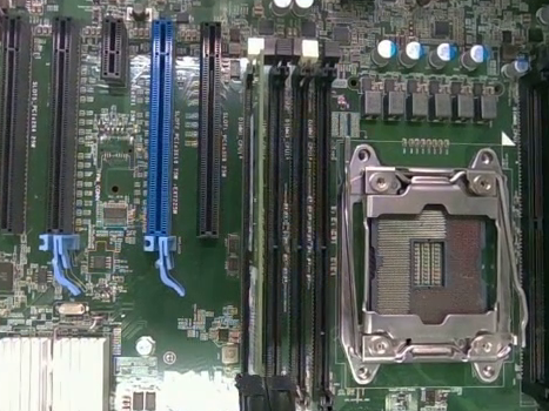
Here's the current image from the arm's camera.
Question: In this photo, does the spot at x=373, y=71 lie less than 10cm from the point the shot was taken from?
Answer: no

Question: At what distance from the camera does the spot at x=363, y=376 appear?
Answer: The estimated depth of the spot at x=363, y=376 from the camera is 20.0cm.

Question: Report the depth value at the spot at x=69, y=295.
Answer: Measured from the camera, the spot at x=69, y=295 is 18.8cm away.

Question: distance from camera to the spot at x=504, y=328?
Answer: The camera's distance to the spot at x=504, y=328 comes out to 20.7cm.

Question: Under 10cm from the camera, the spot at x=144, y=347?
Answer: no

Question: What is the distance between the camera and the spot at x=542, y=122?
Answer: The camera sees the spot at x=542, y=122 at a depth of 21.8cm.

